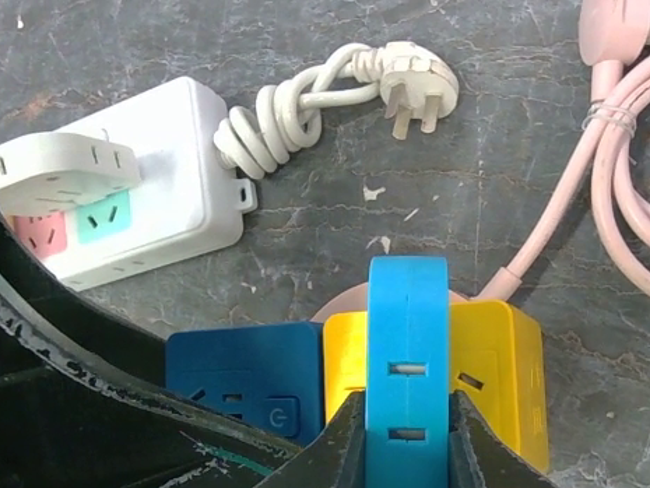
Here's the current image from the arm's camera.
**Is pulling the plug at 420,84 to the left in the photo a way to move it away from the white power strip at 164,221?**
no

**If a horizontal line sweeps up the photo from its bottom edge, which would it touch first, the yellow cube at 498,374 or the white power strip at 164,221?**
the yellow cube

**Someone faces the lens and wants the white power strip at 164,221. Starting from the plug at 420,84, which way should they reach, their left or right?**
right

